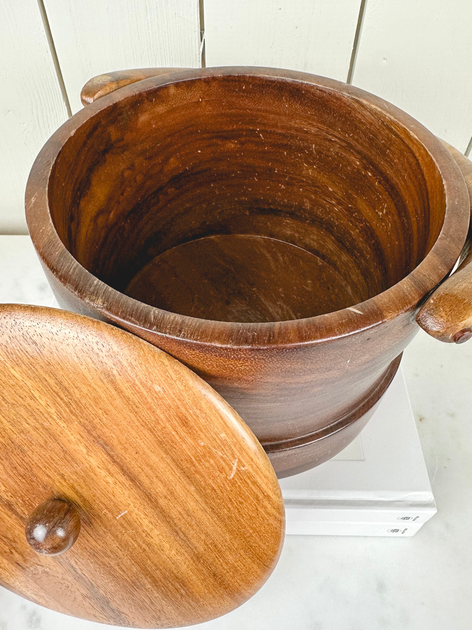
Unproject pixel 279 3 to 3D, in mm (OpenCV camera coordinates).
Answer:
(50, -357, 695)

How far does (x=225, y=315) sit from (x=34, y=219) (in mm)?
260

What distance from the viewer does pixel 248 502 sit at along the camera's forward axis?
391mm

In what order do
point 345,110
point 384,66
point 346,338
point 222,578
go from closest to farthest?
1. point 346,338
2. point 222,578
3. point 345,110
4. point 384,66

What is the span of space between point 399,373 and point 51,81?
22.0 inches

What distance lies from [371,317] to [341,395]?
96 millimetres

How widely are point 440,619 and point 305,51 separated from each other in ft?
2.12

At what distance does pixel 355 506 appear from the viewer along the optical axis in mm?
575

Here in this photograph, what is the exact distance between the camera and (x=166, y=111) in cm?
56

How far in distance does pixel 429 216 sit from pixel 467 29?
376 mm

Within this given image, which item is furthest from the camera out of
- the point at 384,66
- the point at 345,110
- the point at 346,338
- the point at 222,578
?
the point at 384,66

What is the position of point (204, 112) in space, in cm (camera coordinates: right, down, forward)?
(-3, -19, 58)

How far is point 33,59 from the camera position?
0.74 metres

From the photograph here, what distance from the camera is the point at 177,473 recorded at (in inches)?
15.3

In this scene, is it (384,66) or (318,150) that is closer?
(318,150)

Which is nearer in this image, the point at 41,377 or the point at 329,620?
the point at 41,377

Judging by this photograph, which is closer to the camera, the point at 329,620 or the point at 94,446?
the point at 94,446

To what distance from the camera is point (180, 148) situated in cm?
60

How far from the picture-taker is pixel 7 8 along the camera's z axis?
0.70m

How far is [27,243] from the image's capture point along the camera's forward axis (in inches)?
35.7

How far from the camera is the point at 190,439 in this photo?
1.22 ft

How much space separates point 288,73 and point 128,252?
234 mm

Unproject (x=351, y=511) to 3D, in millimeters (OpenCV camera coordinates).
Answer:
(111, 190, 574)
